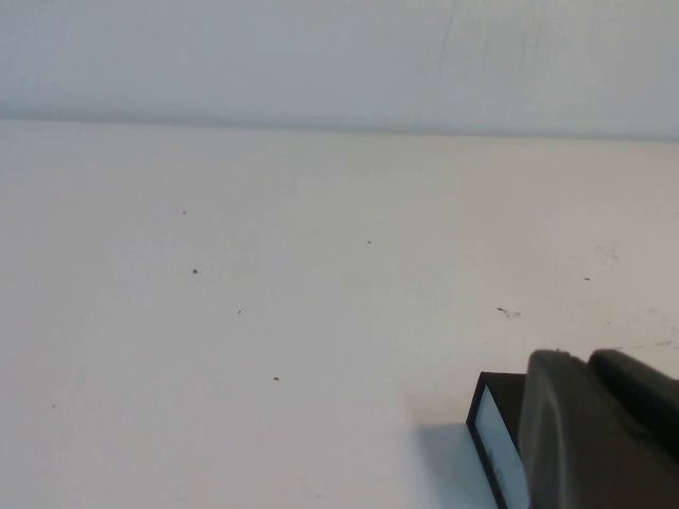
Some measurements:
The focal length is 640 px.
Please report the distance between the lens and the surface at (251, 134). 27.1 in
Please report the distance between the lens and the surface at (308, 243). 19.3 in
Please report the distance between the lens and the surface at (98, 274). 16.8 in
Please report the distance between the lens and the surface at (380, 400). 13.7 in
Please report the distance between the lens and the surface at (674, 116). 29.9 in
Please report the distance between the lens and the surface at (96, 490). 11.4 in
